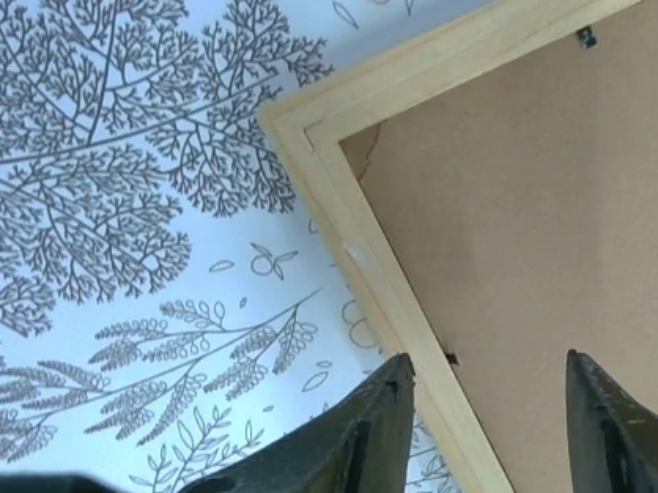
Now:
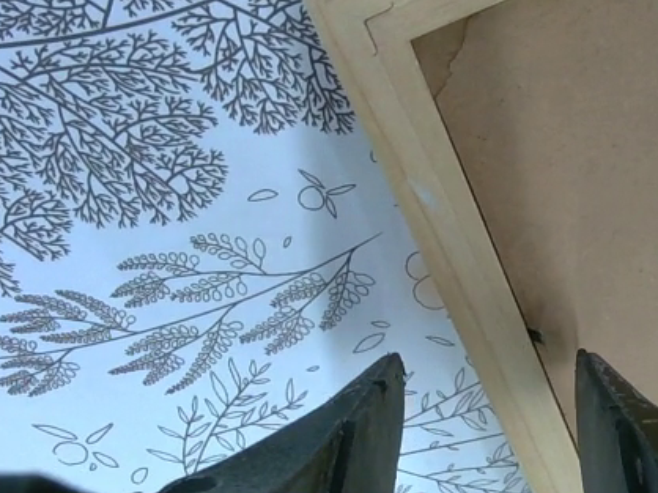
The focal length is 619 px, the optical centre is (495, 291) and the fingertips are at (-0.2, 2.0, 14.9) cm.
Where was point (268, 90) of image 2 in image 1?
[224, 183]
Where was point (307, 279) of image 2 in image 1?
[261, 332]
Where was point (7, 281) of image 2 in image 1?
out of view
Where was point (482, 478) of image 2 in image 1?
[419, 490]
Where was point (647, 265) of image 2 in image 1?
[534, 296]
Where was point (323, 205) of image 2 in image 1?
[272, 270]
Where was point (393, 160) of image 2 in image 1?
[330, 229]
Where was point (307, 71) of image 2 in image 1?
[255, 167]
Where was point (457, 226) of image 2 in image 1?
[383, 276]
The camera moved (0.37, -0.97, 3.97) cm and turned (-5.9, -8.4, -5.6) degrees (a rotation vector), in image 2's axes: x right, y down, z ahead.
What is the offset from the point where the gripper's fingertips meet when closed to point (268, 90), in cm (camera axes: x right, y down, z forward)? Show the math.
Same point in image 1: (224, 183)
Lens distortion: small
Without the rotation = (224, 183) rotated by (5.9, 8.4, 5.6) degrees = (335, 102)
Parallax in x = 335 - 268 = 67 px
Pixels from centre = 335 - 495 = -160 px
Depth = (focal length × move right - pixels from centre × move ahead) / parallax = (619 × 0.37 - (-160) × 3.97) / 67 = (229.03 - (-635.2)) / 67 = 864.23 / 67 = 12.9 cm
Right of the camera = (x - centre x) × depth / focal length = (268 - 495) × 12.9 / 619 = -4.7 cm
Down from the camera = (y - centre y) × depth / focal length = (90 - 291) × 12.9 / 619 = -4.2 cm
Offset = (right, down, depth) - fingertips = (-4.7, -4.2, 12.9) - (-0.2, 2.0, 14.9) = (-4.5, -6.2, -2.0) cm
Between the fingers? no
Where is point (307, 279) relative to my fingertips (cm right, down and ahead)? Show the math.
Same point in image 1: (261, 332)
Lens distortion: small
Without the rotation = (261, 332) rotated by (5.9, 8.4, 5.6) degrees = (360, 250)
Parallax in x = 360 - 307 = 53 px
Pixels from centre = 360 - 495 = -135 px
Depth = (focal length × move right - pixels from centre × move ahead) / parallax = (619 × 0.37 - (-135) × 3.97) / 53 = (229.03 - (-535.95)) / 53 = 764.98 / 53 = 14.4 cm
Right of the camera = (x - centre x) × depth / focal length = (307 - 495) × 14.4 / 619 = -4.4 cm
Down from the camera = (y - centre y) × depth / focal length = (279 - 291) × 14.4 / 619 = -0.3 cm
Offset = (right, down, depth) - fingertips = (-4.4, -0.3, 14.4) - (-0.2, 2.0, 14.9) = (-4.2, -2.3, -0.5) cm
Between the fingers? no
